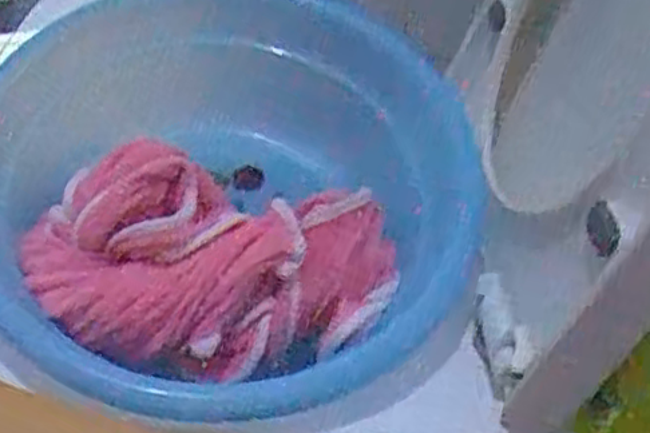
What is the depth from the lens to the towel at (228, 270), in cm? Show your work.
Edge pixels: (30, 228), (385, 309)
Real size across the line of sight ≈ 26.0 cm
Size in the image = sqrt((385 - 30)^2 + (309 - 228)^2) = 364 px
Focal length ≈ 840 px
Depth = focal length * real size / size in the image = 840 * 26.0 / 364 = 60.0 cm
